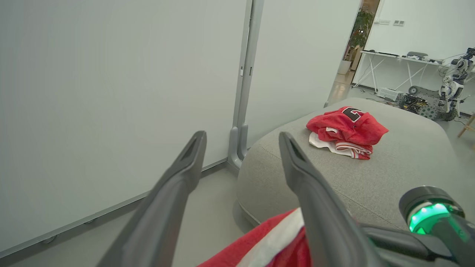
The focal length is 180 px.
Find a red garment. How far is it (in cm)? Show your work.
Location: (355, 125)
Endpoints: (345, 140), (351, 107)
Span in the image = sqrt((351 - 345)^2 + (140 - 107)^2) = 34 px
True span ≈ 8.8 cm
Distance = focal length * true span / span in the image = 180 * 8.8 / 34 = 46.6 cm
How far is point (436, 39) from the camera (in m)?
2.511
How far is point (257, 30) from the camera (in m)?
0.671
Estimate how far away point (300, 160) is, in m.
0.083
